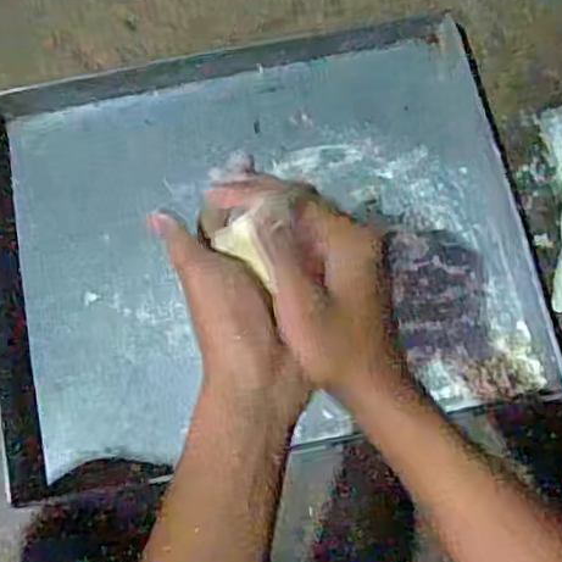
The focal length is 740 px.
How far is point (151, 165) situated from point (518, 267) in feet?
1.272

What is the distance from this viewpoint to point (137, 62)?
2.647ft

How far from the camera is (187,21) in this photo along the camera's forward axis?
82.6cm

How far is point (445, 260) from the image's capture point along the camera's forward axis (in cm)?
75.5

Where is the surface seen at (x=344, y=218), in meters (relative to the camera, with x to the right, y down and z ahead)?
(0.034, -0.034, 0.404)

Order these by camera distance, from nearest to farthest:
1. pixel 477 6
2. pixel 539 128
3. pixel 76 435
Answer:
pixel 76 435, pixel 539 128, pixel 477 6

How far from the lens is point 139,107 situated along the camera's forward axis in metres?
0.785

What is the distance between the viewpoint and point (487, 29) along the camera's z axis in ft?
2.812

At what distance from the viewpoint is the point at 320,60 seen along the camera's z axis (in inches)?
32.04

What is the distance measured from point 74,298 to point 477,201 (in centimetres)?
42.2

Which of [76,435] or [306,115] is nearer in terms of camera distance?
[76,435]

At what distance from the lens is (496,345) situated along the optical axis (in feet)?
2.386

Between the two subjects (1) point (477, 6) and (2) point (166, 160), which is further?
(1) point (477, 6)

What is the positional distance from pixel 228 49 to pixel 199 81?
0.054 metres

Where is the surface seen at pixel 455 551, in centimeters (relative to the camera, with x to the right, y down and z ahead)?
(8.9, 13.8, 38.4)

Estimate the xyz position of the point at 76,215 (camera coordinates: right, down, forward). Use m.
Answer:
(-0.212, -0.068, 0.752)

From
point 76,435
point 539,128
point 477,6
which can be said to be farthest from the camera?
point 477,6

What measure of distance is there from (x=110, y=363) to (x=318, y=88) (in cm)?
36.9

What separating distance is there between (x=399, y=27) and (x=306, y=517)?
59.5 cm

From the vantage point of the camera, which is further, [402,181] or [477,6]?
[477,6]

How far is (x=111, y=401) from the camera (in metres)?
0.713

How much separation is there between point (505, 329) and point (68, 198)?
0.459 metres

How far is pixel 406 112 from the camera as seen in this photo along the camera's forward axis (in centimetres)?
80.0
